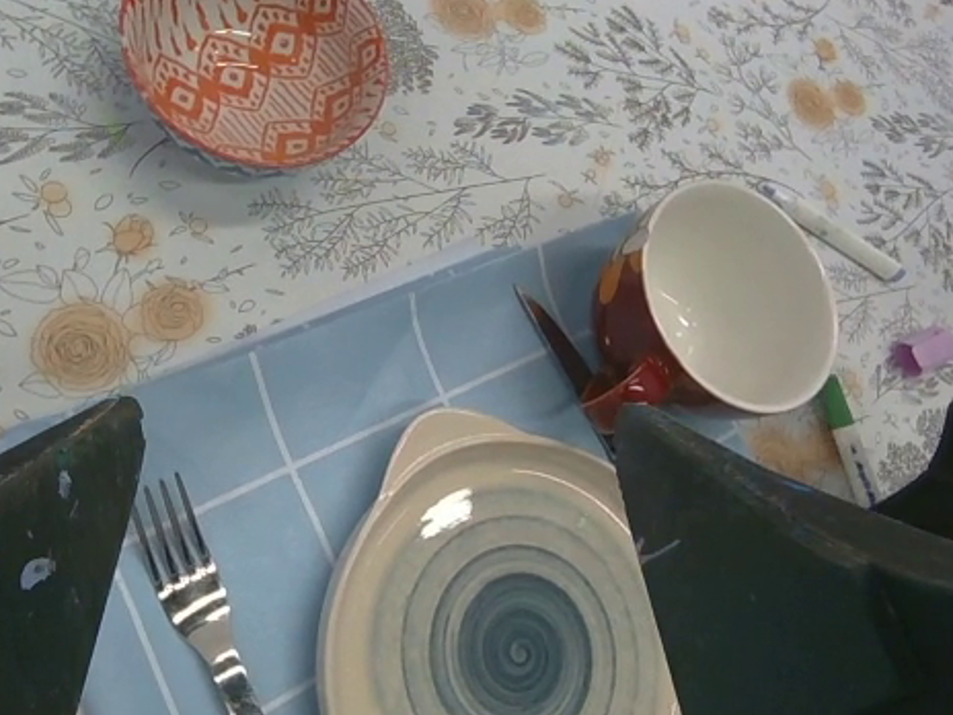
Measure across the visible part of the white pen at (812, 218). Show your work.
Actual size ≈ 10.9 cm
Endpoints: (763, 185), (900, 277)
Size in pixels = √((900 - 763)² + (277 - 185)²) = 165 px
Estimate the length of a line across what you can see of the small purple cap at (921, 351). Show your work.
Actual size ≈ 3.7 cm
Endpoints: (895, 365), (952, 337)
Size in pixels = √((952 - 895)² + (365 - 337)²) = 64 px
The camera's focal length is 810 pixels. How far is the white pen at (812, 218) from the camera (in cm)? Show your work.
Depth = focal length · actual size / size in pixels = 810 · 10.9 / 165 = 53.5 cm
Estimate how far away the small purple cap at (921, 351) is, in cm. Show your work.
Depth = focal length · actual size / size in pixels = 810 · 3.7 / 64 = 46.8 cm
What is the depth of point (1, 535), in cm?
9.7
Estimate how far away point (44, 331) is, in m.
0.334
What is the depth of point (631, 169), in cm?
47.2
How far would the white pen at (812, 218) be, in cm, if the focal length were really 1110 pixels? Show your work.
Depth = focal length · actual size / size in pixels = 1110 · 10.9 / 165 = 73.3 cm
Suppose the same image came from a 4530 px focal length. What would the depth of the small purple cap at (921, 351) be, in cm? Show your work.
Depth = focal length · actual size / size in pixels = 4530 · 3.7 / 64 = 261.9 cm
